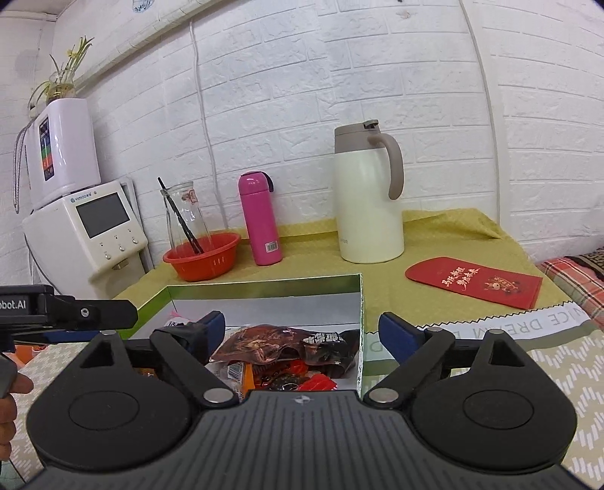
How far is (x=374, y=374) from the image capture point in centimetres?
24.3

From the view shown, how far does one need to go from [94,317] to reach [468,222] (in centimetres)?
62.1

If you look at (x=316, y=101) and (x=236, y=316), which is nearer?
(x=236, y=316)

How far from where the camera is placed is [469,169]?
0.522 m

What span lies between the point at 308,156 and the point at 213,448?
60.2 cm

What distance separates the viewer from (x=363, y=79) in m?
0.513

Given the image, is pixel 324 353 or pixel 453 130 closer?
pixel 324 353

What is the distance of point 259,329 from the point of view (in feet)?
1.015

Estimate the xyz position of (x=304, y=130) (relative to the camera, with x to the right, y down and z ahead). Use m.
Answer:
(0.003, -0.248, 0.577)

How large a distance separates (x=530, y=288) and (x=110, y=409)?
1.431ft

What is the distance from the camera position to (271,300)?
341mm

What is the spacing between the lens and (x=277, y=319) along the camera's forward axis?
1.137 ft

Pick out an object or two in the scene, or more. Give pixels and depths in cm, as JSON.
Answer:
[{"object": "green-rimmed box", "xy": [264, 283], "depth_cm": 33.6}, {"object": "dark red snack packet", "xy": [281, 349], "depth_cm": 24.6}]

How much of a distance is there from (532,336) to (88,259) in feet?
2.757

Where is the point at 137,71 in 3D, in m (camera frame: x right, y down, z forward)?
(-0.480, -0.504, 0.598)

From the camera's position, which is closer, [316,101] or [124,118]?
[316,101]

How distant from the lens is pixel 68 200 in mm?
516

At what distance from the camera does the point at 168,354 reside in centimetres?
7.0
